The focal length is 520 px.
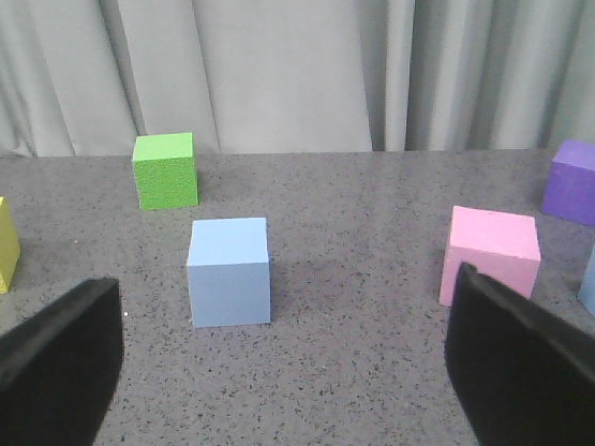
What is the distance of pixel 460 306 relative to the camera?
10.2 cm

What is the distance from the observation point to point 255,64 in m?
0.619

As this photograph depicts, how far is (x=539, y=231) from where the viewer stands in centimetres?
51.9

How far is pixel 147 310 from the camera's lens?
0.430 metres

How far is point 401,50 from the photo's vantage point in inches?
23.79

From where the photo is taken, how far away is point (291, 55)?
2.001 ft

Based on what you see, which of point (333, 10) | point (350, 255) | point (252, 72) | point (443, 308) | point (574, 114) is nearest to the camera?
point (443, 308)

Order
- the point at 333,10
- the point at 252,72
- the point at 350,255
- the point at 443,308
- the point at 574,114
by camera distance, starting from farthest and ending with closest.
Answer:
the point at 574,114 → the point at 252,72 → the point at 333,10 → the point at 350,255 → the point at 443,308

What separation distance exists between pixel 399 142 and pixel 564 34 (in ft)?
0.742

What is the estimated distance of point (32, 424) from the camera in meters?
0.073

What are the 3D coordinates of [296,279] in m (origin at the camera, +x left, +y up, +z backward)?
(0.001, -0.049, -0.461)

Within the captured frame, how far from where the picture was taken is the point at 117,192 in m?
0.586

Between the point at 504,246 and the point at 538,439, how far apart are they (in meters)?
0.338

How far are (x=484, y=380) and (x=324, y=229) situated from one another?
427 mm

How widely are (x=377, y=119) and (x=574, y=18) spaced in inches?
9.97

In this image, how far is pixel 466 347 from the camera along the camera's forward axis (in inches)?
3.95

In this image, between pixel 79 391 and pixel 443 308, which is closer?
pixel 79 391

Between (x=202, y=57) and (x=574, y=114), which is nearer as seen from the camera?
(x=202, y=57)

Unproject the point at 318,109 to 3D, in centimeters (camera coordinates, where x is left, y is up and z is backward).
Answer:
(-2.7, 14.0, -64.3)

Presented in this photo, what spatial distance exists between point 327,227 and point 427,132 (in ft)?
0.801

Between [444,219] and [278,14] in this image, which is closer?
[444,219]

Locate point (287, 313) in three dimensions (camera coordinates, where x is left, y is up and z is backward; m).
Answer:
(0.008, -0.072, -0.426)

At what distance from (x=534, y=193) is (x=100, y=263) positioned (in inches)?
17.75
